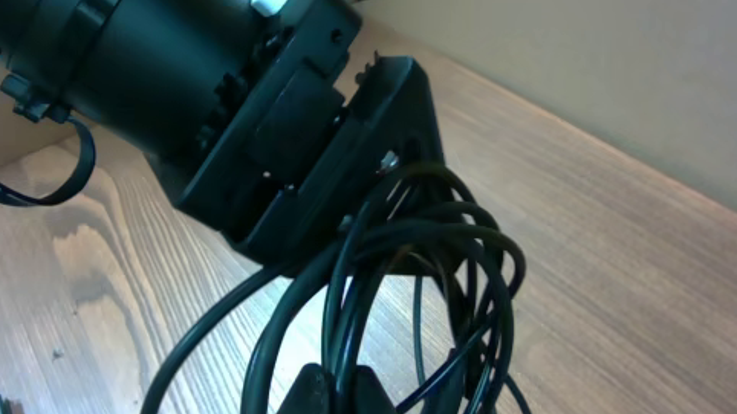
Prompt: How much distance separates the camera from pixel x=615, y=150, in millimeters? Format: JSON
Response: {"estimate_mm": 660}

Prompt: Is pixel x=344, y=371 nearer the camera than pixel x=317, y=404 is? Format: JSON
Response: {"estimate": false}

Prompt: How far are pixel x=219, y=275 and pixel x=317, y=404 from each other, in millimeters? Format: JSON
Response: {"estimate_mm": 502}

Prompt: Calculate the distance from pixel x=727, y=203 to pixel x=676, y=64. Use millimeters. Format: JSON
Response: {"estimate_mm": 175}

